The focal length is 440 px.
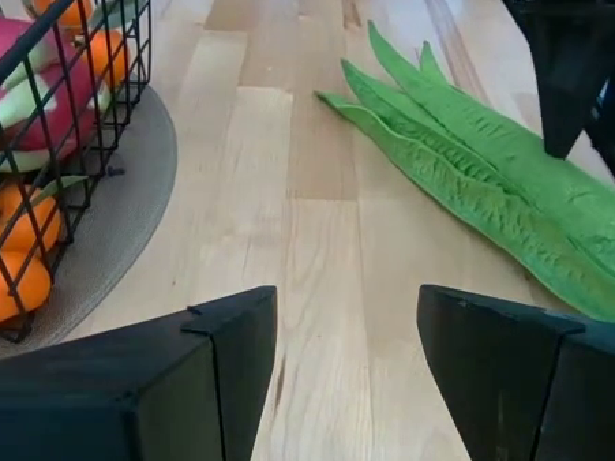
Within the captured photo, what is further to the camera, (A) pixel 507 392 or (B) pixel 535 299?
(B) pixel 535 299

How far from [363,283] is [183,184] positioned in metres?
0.145

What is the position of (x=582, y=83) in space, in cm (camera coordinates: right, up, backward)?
(13.0, 6.9, -20.8)

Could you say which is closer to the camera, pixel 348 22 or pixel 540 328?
pixel 540 328

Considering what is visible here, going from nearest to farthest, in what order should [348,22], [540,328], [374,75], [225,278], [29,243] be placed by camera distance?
[540,328], [29,243], [225,278], [374,75], [348,22]

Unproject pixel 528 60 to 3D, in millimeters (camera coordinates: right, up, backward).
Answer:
(237, 182, -474)

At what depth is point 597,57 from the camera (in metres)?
0.200

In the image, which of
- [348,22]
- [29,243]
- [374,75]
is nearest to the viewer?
[29,243]

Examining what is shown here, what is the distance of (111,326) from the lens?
23.0 centimetres

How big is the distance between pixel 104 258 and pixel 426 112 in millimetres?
248

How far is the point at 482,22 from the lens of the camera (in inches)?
21.08

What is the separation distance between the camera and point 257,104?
385mm

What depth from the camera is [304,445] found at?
197 millimetres

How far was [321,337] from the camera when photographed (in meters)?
0.235

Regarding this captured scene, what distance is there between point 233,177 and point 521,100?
285mm

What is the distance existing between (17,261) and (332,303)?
0.159 meters

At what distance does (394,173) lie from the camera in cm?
33.2

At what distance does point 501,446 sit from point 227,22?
519 mm

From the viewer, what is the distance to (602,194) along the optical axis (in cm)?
23.0

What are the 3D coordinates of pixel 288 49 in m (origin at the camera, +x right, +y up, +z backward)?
(-0.020, 0.187, -0.459)

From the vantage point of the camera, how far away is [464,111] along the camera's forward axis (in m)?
0.311

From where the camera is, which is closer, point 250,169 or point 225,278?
point 225,278

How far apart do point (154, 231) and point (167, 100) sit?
156 mm
